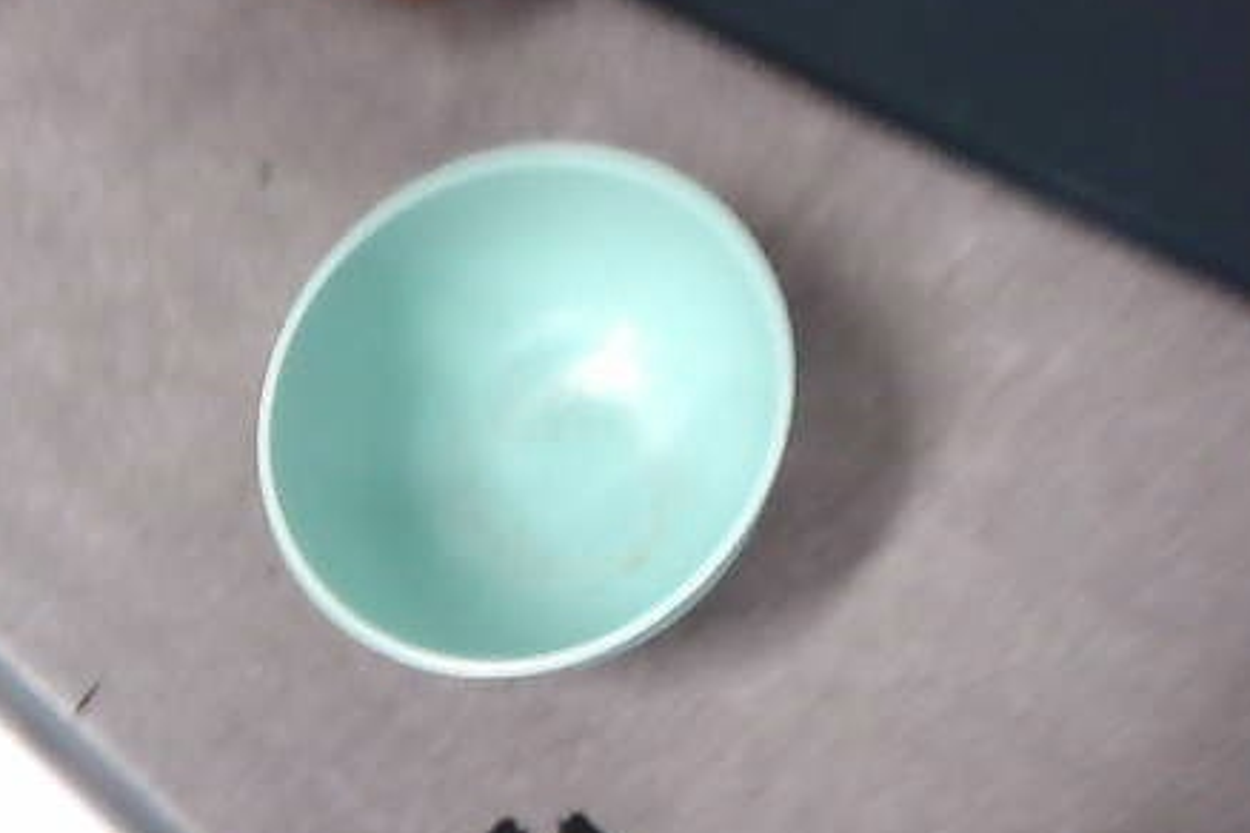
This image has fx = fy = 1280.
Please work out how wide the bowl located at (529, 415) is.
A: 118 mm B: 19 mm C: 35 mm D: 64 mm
A
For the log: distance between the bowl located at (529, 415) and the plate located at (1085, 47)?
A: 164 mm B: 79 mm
A
